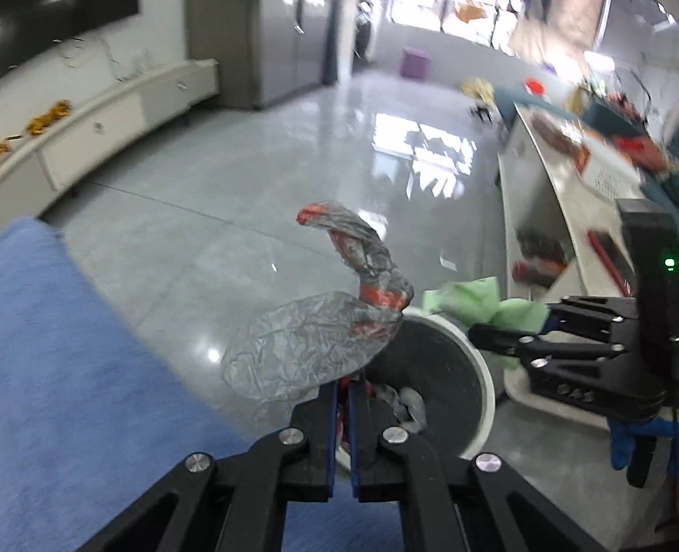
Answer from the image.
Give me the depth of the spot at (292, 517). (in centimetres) 9.9 centimetres
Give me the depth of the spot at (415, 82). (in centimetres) 279.6 centimetres
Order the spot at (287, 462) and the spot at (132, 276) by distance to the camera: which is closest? The spot at (287, 462)
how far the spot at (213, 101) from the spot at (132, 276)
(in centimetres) 147.9 centimetres
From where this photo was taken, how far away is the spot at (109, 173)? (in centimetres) 115.4 centimetres
